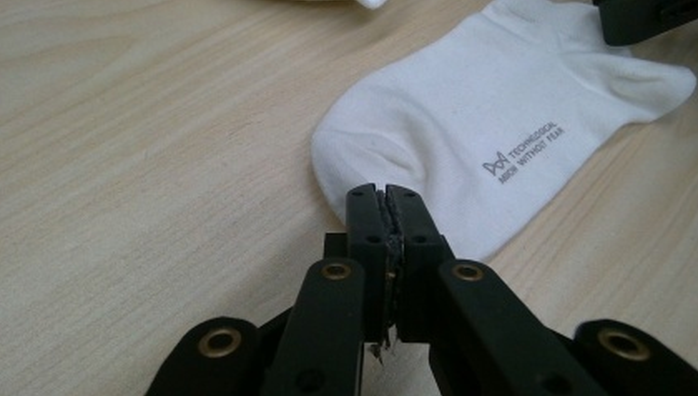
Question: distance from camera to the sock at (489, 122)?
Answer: 138 millimetres

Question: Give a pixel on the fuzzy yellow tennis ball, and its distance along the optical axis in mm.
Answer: I can't tell, because I don't see any fuzzy yellow tennis ball.

